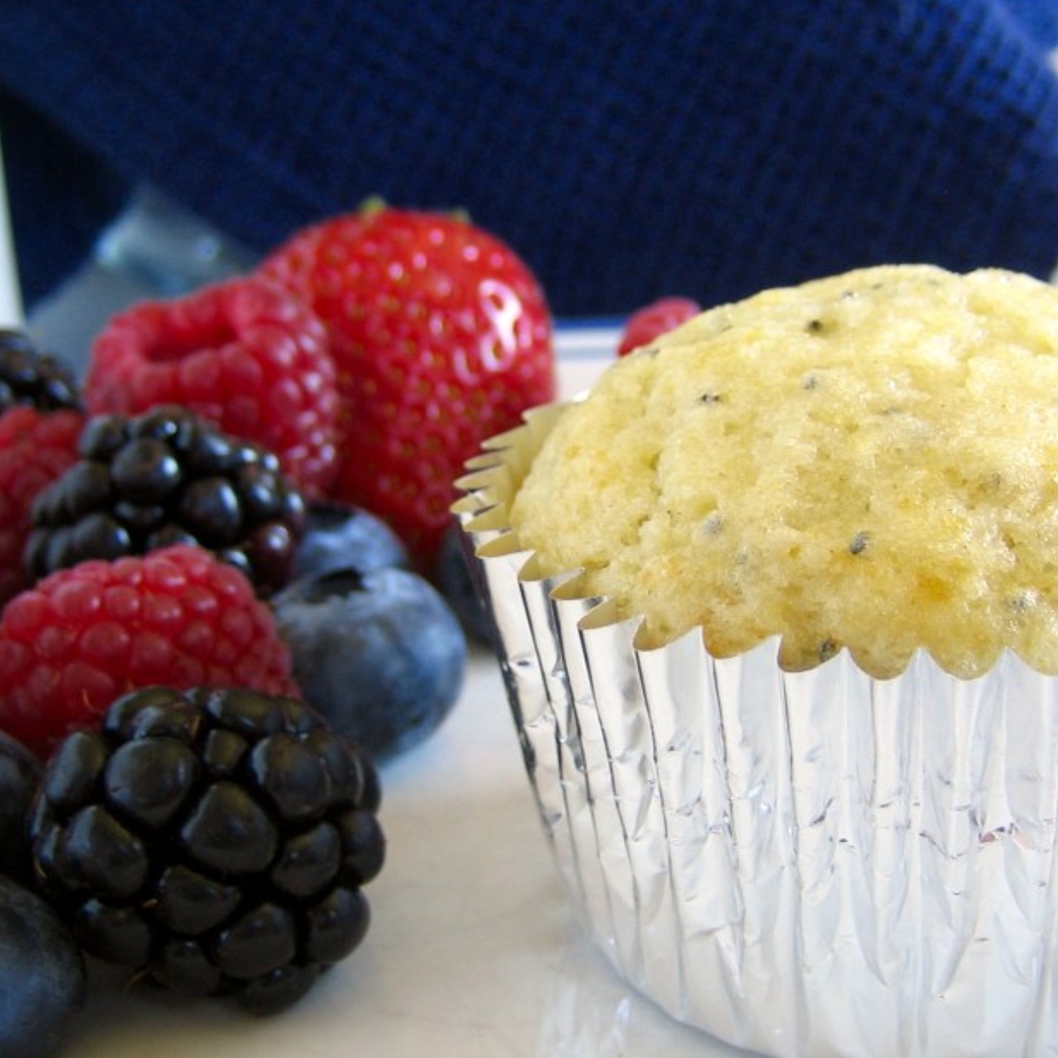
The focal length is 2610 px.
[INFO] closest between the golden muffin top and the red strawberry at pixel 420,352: the golden muffin top
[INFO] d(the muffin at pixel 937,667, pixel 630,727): 0.9 inches
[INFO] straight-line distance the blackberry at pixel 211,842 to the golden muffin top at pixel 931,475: 2.2 inches
